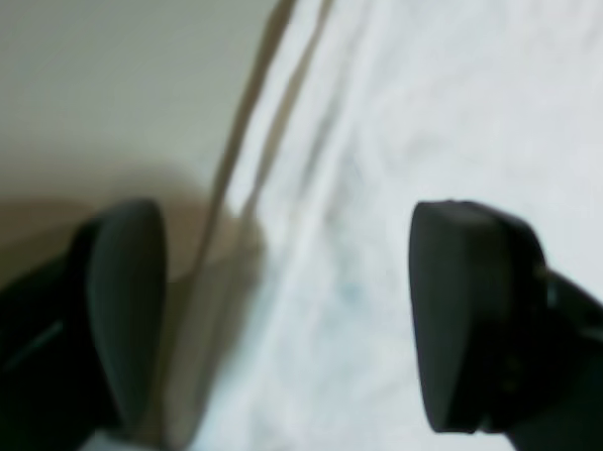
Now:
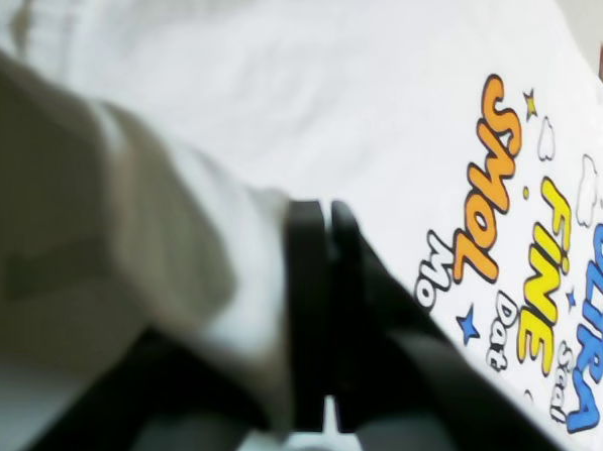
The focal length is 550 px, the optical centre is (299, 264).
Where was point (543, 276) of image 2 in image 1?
out of view
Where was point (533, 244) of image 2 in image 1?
out of view
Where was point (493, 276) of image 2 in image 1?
out of view
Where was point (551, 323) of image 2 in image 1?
out of view
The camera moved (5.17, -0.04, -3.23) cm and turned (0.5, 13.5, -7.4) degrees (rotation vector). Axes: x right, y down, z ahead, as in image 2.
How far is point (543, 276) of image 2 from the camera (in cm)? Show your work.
Match in image 1: out of view, so can't triangulate
Depth by eye ~ 40.9 cm
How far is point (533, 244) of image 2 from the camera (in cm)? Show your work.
Match in image 1: out of view, so can't triangulate
Depth by eye ~ 40.2 cm
